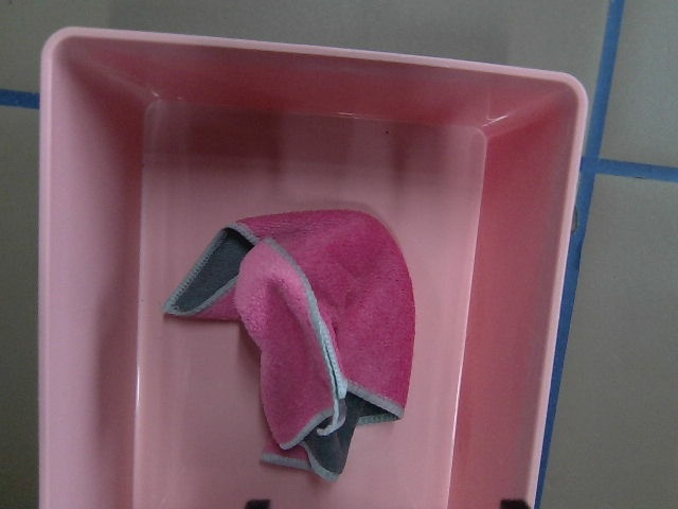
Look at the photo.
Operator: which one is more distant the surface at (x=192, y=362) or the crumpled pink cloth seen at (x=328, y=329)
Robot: the surface at (x=192, y=362)
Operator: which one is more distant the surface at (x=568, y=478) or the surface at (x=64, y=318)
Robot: the surface at (x=568, y=478)
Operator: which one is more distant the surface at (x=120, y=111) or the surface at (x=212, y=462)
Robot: the surface at (x=212, y=462)
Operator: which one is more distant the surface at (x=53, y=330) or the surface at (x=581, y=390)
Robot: the surface at (x=581, y=390)
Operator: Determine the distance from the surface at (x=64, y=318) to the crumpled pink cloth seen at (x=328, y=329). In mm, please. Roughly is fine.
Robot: 131mm
